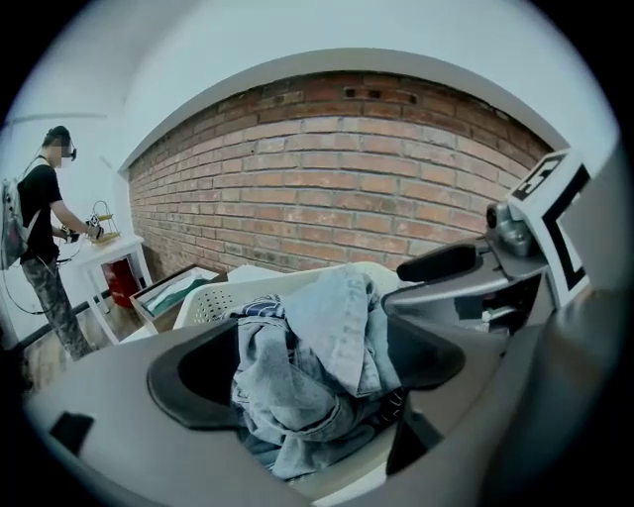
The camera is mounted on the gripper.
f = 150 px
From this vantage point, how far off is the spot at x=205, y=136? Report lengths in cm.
49.9 cm

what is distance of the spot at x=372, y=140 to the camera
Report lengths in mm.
362 mm

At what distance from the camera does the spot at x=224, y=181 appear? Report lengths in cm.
54.0 cm

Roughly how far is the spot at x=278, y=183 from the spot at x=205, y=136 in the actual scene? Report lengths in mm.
489 mm

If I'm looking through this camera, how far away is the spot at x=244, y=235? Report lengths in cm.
58.3 cm

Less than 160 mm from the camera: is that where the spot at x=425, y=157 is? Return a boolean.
false

